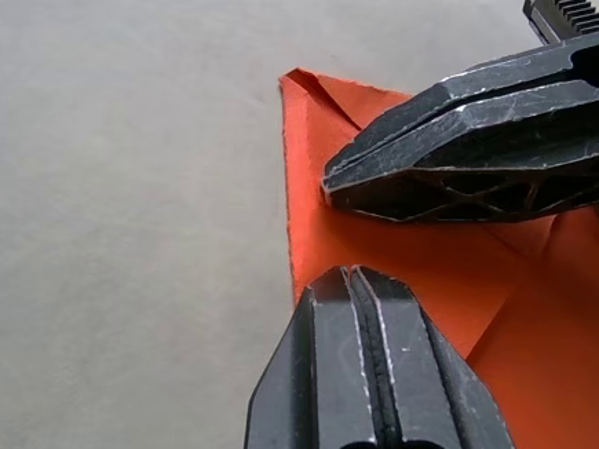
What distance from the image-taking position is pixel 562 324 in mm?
114

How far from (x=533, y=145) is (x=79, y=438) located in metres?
0.094

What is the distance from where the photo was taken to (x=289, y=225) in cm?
11.1

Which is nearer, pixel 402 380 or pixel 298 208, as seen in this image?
pixel 402 380

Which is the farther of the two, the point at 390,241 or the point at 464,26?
the point at 464,26

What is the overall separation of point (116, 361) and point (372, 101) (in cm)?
8.7

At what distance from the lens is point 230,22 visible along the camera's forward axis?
150 millimetres

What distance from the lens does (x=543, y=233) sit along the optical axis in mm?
127

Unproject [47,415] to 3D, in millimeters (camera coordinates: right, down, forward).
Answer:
(-40, 30, 85)

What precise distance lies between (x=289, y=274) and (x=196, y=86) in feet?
0.177

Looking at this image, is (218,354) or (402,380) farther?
(218,354)

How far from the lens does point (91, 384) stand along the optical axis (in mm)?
89

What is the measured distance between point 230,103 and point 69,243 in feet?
0.173

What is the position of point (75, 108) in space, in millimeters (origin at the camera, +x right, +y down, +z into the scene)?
(-49, -25, 120)

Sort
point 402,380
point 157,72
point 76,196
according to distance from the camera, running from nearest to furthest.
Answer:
1. point 402,380
2. point 76,196
3. point 157,72

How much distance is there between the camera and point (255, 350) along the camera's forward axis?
0.100 meters

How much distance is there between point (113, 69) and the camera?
0.425 ft

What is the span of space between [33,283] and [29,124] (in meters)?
0.037

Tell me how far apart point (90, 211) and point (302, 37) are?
0.267 ft

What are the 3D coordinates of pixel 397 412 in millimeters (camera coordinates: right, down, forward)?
(11, 21, 60)

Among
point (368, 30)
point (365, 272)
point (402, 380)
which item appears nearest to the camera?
point (402, 380)

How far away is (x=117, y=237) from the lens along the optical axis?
0.343 ft

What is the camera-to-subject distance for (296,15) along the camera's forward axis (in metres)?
0.160
